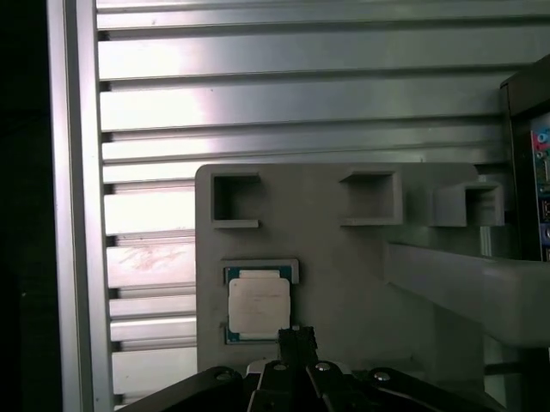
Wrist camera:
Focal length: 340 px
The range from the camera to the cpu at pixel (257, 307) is 24 cm.
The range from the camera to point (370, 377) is 11 cm.
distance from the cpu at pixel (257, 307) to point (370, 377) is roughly 14 cm
